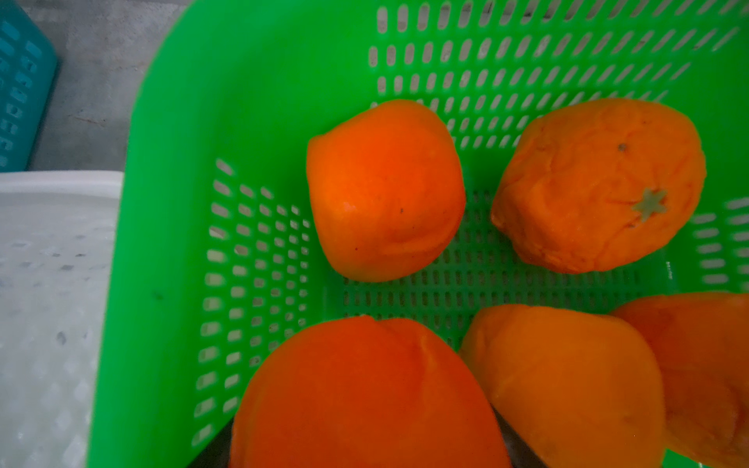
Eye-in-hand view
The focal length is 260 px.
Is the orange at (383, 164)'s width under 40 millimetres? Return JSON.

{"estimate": false}

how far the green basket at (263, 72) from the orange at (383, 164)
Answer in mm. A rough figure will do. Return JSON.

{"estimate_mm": 52}

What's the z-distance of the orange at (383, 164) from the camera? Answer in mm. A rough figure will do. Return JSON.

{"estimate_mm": 96}

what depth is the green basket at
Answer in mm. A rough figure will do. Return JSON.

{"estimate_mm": 93}

